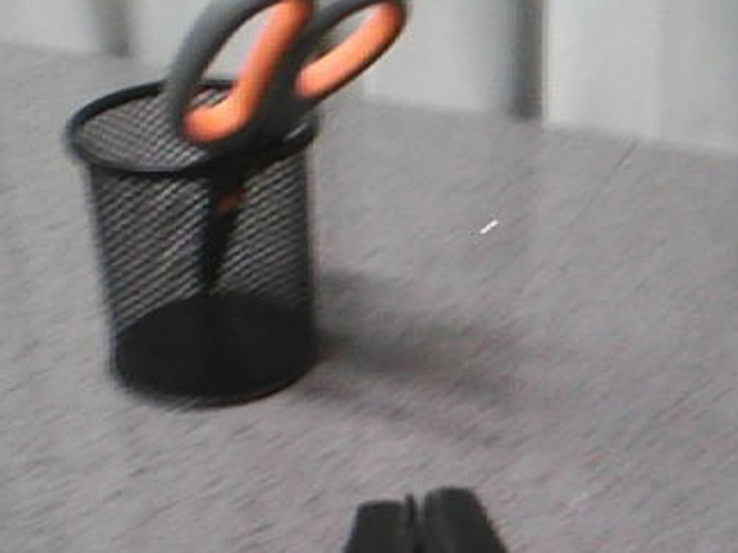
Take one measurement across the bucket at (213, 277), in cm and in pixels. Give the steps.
Actual span ~ 7.3 cm
Edges: (98, 242), (308, 244)
Span in pixels = sqrt((308 - 98)**2 + (244 - 242)**2) = 210 px
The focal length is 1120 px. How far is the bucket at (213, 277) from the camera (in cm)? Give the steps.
Distance from the camera = focal length * actual span / span in pixels = 1120 * 7.3 / 210 = 38.9 cm
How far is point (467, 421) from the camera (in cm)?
40.1
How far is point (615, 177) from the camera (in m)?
0.584
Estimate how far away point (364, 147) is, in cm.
62.5
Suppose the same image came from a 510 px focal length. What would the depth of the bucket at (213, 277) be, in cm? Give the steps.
Distance from the camera = focal length * actual span / span in pixels = 510 * 7.3 / 210 = 17.7 cm
